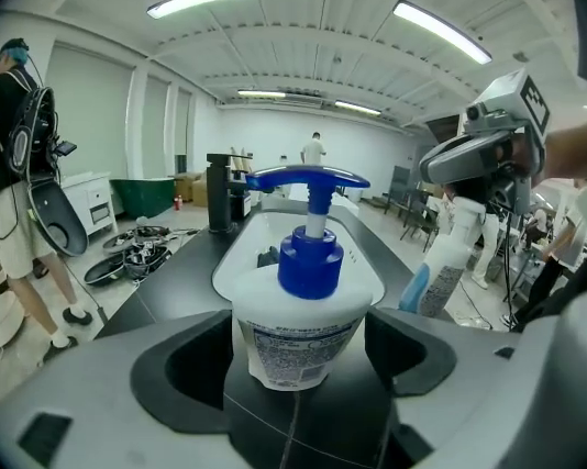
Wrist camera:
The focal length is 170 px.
Seen from the camera, the white pump bottle near 303,296 lies at a depth of 9 cm.
The spot at pixel 352,347 is at a depth of 16 cm.
From where the picture was taken, the spot at pixel 306,93 is about 343 cm away.
Between the spot at pixel 208,103 and the spot at pixel 351,348, the one lying at greater depth is the spot at pixel 208,103.
